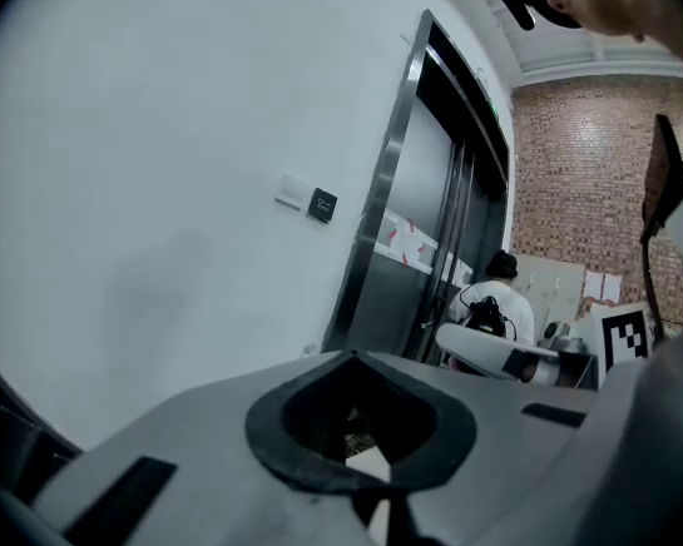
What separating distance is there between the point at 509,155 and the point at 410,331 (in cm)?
286.6

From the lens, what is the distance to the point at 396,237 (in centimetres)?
109.6

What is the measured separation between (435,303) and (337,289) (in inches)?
40.94

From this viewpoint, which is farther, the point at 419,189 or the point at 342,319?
the point at 419,189

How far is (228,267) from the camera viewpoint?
477 mm

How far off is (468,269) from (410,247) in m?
1.178

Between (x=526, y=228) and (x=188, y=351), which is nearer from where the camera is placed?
(x=188, y=351)

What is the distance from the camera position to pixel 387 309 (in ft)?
3.835

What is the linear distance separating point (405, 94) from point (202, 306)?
1169 millimetres

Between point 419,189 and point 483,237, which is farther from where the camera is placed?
point 483,237

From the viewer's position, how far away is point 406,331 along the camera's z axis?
1354 millimetres

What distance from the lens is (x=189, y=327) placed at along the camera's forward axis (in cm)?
43.6

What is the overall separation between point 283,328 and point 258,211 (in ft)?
1.224

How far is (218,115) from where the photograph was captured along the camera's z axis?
0.371 metres

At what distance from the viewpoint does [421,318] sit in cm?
137.2

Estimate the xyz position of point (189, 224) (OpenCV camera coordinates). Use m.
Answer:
(-0.387, -0.119, 0.404)

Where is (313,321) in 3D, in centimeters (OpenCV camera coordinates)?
(-9.8, 17.1, 65.6)

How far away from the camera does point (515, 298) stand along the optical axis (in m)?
1.076

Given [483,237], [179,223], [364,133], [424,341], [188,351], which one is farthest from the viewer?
[483,237]

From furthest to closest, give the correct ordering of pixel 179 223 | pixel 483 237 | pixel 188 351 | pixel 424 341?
1. pixel 483 237
2. pixel 424 341
3. pixel 188 351
4. pixel 179 223

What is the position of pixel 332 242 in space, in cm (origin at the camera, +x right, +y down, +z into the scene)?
(-3.1, -10.6, 64.3)

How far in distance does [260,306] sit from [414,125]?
1370mm

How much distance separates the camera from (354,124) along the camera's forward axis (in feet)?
1.941
